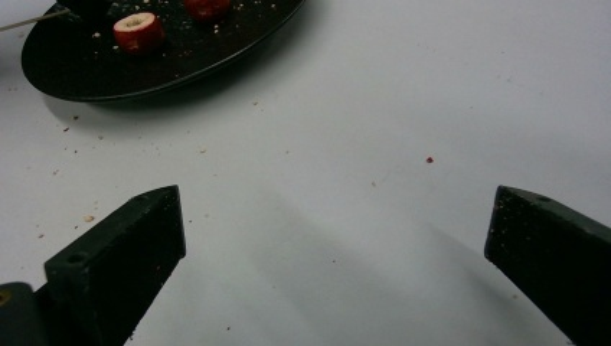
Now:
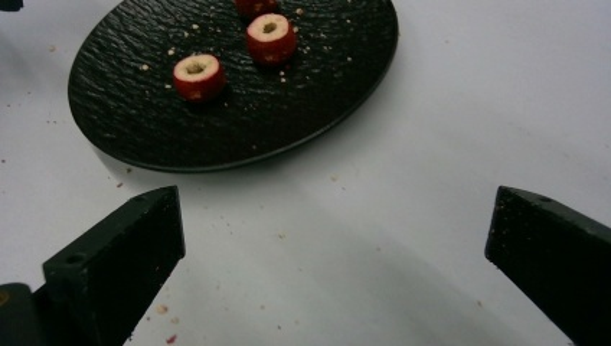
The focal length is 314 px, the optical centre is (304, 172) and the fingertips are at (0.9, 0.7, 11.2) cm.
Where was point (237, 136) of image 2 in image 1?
[167, 73]
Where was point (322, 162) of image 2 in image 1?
[246, 92]
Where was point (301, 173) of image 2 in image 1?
[227, 103]
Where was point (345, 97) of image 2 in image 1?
[265, 27]
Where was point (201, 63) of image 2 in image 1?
[140, 18]
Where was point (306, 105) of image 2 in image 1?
[231, 44]
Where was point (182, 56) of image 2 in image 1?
[123, 16]
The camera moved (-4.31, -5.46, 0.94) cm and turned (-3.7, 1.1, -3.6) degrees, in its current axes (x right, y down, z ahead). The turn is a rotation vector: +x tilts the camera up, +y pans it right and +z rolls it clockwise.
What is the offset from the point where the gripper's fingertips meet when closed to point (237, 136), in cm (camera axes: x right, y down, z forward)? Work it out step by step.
Match in image 1: (167, 73)
Lens distortion: small
Without the rotation = (167, 73) rotated by (3.7, -1.1, 3.6) degrees = (164, 40)
Disparity in y = 40 - 136 = -96 px
Pixels from centre = 40 - 172 = -132 px
Depth = (focal length * move down - pixels from centre * move ahead) / disparity = (314 * (-5.46) - (-132) * 0.94) / (-96) = (-1714.44 - (-124.08)) / (-96) = -1590.36 / (-96) = 16.6 cm
Right of the camera = (x - centre x) * depth / focal length = (237 - 304) * 16.6 / 314 = -3.5 cm
Down from the camera = (y - centre y) * depth / focal length = (136 - 172) * 16.6 / 314 = -1.9 cm
From the fingertips = (right, down, depth) - fingertips = (-3.5, -1.9, 16.6) - (0.9, 0.7, 11.2) = (-4.4, -2.6, 5.4) cm
Between the fingers? no
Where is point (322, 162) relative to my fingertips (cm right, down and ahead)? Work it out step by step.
Match in image 1: (246, 92)
Lens distortion: small
Without the rotation = (246, 92) rotated by (3.7, -1.1, 3.6) degrees = (244, 66)
Disparity in y = 66 - 162 = -96 px
Pixels from centre = 66 - 172 = -106 px
Depth = (focal length * move down - pixels from centre * move ahead) / disparity = (314 * (-5.46) - (-106) * 0.94) / (-96) = (-1714.44 - (-99.64)) / (-96) = -1614.8 / (-96) = 16.8 cm
Right of the camera = (x - centre x) * depth / focal length = (322 - 304) * 16.8 / 314 = 1.0 cm
Down from the camera = (y - centre y) * depth / focal length = (162 - 172) * 16.8 / 314 = -0.5 cm
From the fingertips = (right, down, depth) - fingertips = (1.0, -0.5, 16.8) - (0.9, 0.7, 11.2) = (0.1, -1.2, 5.6) cm
Between the fingers? no
